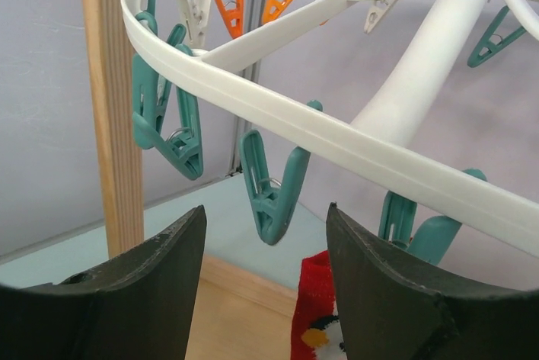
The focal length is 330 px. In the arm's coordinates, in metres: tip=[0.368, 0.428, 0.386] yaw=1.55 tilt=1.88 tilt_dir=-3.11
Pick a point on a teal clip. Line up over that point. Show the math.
Teal clip: at (273, 200)
Going straight down, the gripper lands at: (264, 215)
Offset right in the picture ≈ 0.002 m
Offset up in the picture ≈ -0.009 m, after correcting for the viewing angle (in raw pixels, the point is above the landing spot)
Picture right, in the arm's axes = (cos(yaw), sin(yaw)) = (cos(1.55), sin(1.55)) = (0.021, 1.000)
Picture up, in the arm's axes = (-sin(yaw), cos(yaw)) = (-1.000, 0.021)
Move = offset right × picture right + offset up × picture up = 0.002 × (0.021, 1.000) + (-0.009) × (-1.000, 0.021) = (0.009, 0.002) m
New position = tip + move = (0.368, 0.428) + (0.009, 0.002) = (0.377, 0.430) m
Length of the move = √(0.009² + 0.002²) = 0.009 m
Lined up before the move (within 0.02 m)? 0.009 < 0.02, so yes
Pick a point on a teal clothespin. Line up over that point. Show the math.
Teal clothespin: at (437, 231)
Going straight down, the gripper lands at: (264, 215)
Offset right in the picture ≈ 0.056 m
Offset up in the picture ≈ -0.034 m
Picture right, in the arm's axes = (cos(yaw), sin(yaw)) = (cos(1.55), sin(1.55)) = (0.021, 1.000)
Picture up, in the arm's axes = (-sin(yaw), cos(yaw)) = (-1.000, 0.021)
Move = offset right × picture right + offset up × picture up = 0.056 × (0.021, 1.000) + (-0.034) × (-1.000, 0.021) = (0.035, 0.055) m
New position = tip + move = (0.368, 0.428) + (0.035, 0.055) = (0.403, 0.483) m
Length of the move = √(0.035² + 0.055²) = 0.065 m
Lined up before the move (within 0.02 m)? 0.065 ≥ 0.02, so no
